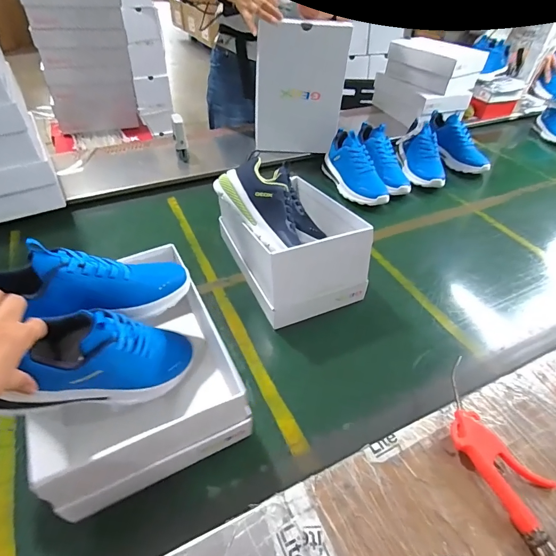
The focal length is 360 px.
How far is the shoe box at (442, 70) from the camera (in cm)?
122.6
